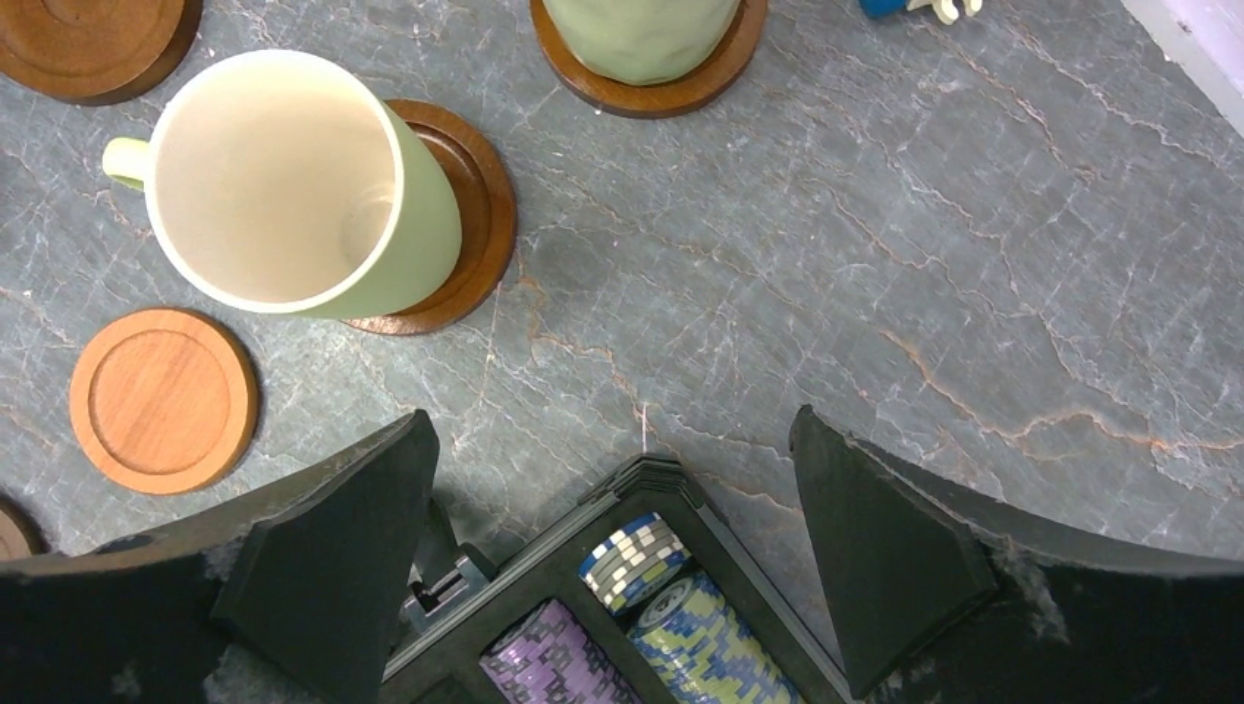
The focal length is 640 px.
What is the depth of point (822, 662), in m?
0.249
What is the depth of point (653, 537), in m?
0.241
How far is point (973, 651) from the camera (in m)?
0.075
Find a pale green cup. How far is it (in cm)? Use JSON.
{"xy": [291, 179], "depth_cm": 24.5}
